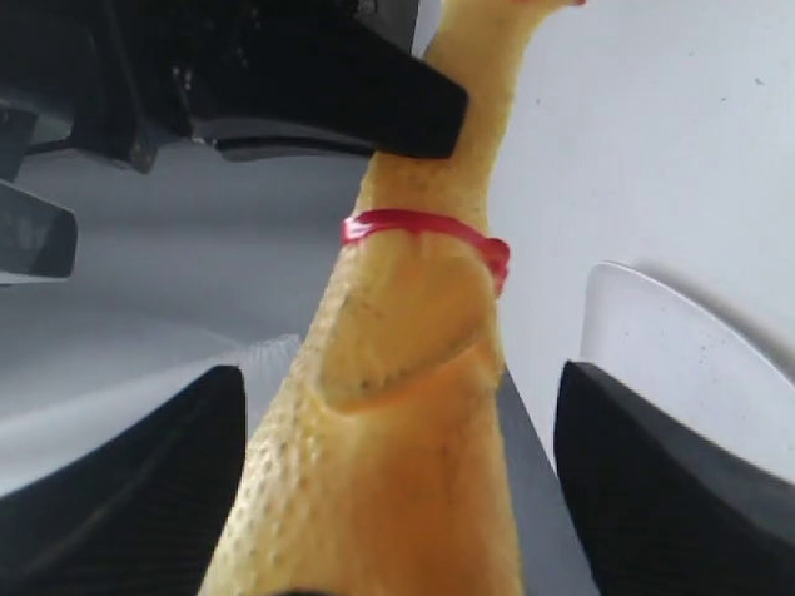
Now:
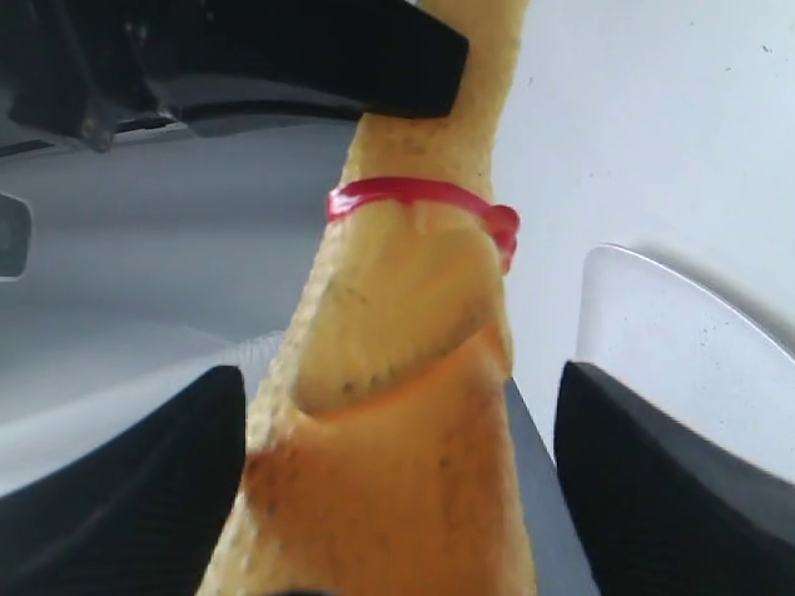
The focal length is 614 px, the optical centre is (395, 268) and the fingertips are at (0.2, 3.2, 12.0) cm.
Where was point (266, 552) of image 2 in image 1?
[294, 519]
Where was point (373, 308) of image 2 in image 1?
[385, 321]
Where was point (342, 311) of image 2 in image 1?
[358, 322]
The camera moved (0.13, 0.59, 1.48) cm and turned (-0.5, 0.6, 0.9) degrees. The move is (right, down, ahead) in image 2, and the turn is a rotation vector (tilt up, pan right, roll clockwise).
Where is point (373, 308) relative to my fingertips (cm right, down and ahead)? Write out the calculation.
In image 1: (385, 321)
Lens distortion: small
Corrected for the turn = (385, 321) rotated by (0.5, -0.6, -0.9) degrees = (379, 316)
Parallax in y = 316 − 308 = 8 px, too small to triangulate
Depth by eye ≈ 11.3 cm
Right of the camera = (x − centre x) × depth ÷ focal length = (373 − 395) × 11.3 ÷ 614 = -0.4 cm
Down from the camera = (y − centre y) × depth ÷ focal length = (308 − 268) × 11.3 ÷ 614 = 0.7 cm
From the fingertips = (right, down, depth) − fingertips = (-0.4, 0.7, 11.3) − (0.2, 3.2, 12.0) = (-0.6, -2.5, -0.7) cm
Is that point where the fingertips would close? no
